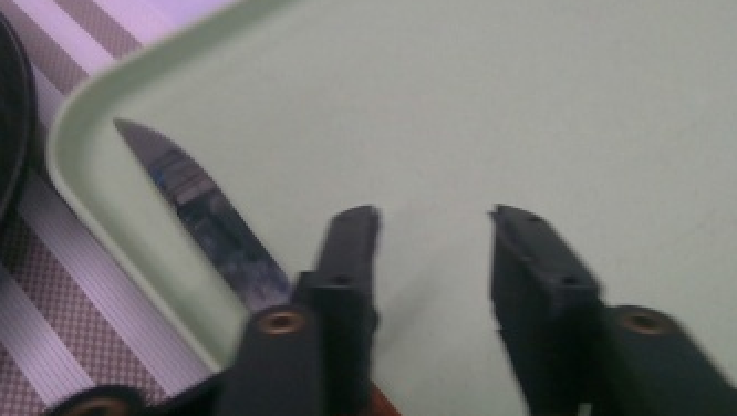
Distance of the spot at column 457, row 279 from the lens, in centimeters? About 14.4 centimeters from the camera.
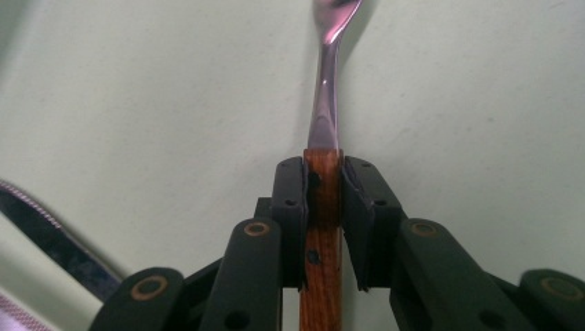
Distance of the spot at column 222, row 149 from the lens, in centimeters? About 12.5 centimeters from the camera.
